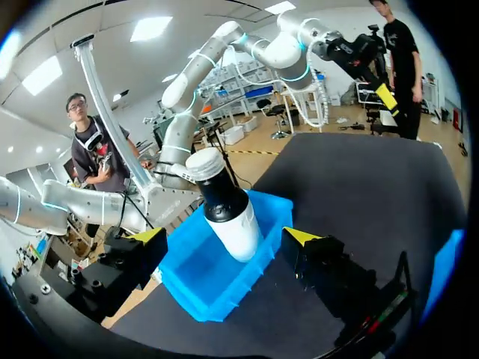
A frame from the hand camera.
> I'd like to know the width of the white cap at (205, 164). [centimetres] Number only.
3.9
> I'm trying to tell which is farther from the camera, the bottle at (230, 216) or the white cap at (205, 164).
bottle
